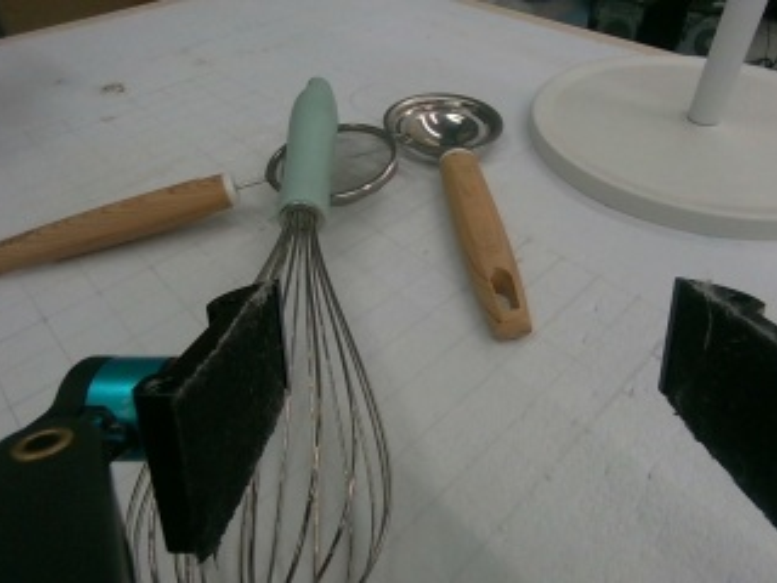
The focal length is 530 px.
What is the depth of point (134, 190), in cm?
29.9
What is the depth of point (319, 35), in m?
0.476
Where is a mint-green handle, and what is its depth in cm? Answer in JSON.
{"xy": [309, 139], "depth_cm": 24.2}
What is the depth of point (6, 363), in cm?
21.1
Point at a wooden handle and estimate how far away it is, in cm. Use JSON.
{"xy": [484, 241], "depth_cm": 22.9}
